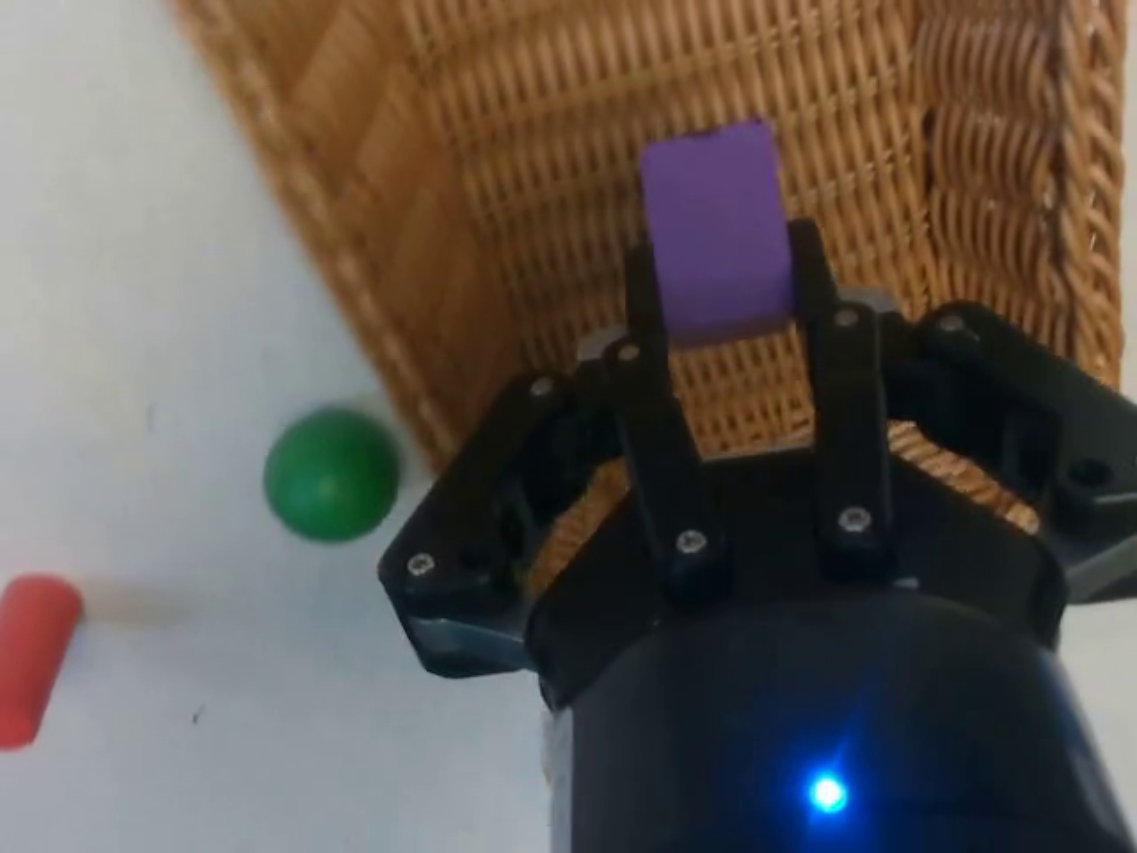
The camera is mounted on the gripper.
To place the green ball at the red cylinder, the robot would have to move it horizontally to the left in the image.
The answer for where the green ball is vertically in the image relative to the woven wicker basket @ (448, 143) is down.
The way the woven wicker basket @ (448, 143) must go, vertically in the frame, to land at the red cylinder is down.
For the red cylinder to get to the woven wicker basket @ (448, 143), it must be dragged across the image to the right.
